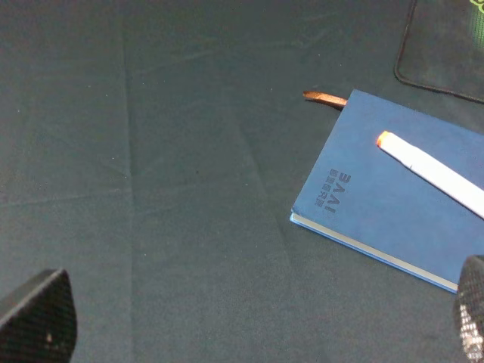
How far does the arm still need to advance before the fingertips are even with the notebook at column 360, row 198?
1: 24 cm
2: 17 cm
1: 24 cm
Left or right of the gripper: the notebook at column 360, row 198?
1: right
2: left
1: right
